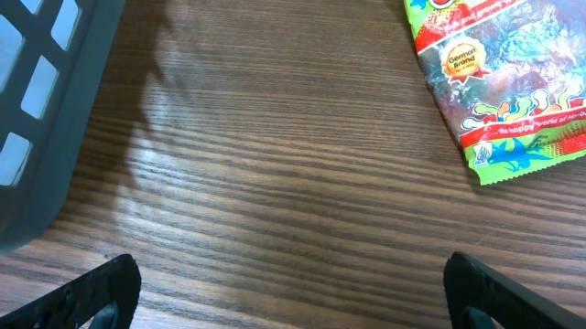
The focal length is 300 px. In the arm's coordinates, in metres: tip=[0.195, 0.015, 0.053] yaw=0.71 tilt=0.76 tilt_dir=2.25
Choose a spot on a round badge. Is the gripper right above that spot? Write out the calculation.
Round badge: pixel (462, 62)
Spot straight below the gripper: (288, 265)
Gap right in the image ≈ 0.103 m
Gap up in the image ≈ 0.117 m
Image right, in the arm's axes = (cos(yaw), sin(yaw)) = (cos(0.71), sin(0.71)) = (0.758, 0.652)
Image up, in the arm's axes = (-sin(yaw), cos(yaw)) = (-0.652, 0.758)
Move = gap right × image right + gap up × image up = 0.103 × (0.758, 0.652) + 0.117 × (-0.652, 0.758) = (0.002, 0.156) m
Target = tip + move = (0.195, 0.015) + (0.002, 0.156) = (0.197, 0.171) m
Distance to move = √(0.002² + 0.156²) = 0.156 m
Lined up (within 0.02 m)? 0.156 ≥ 0.02, so no
